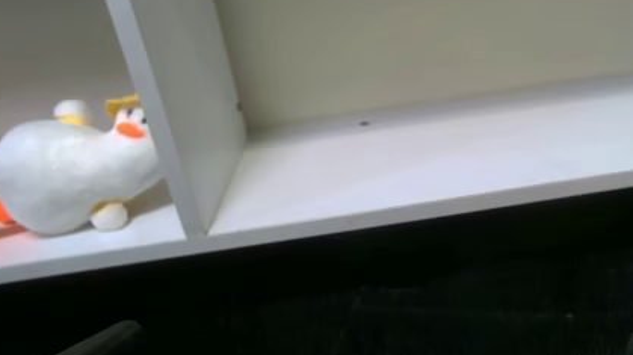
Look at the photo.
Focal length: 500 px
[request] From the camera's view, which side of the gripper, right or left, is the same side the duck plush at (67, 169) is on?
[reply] Left.
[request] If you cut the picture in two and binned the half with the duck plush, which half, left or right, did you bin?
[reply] Left.
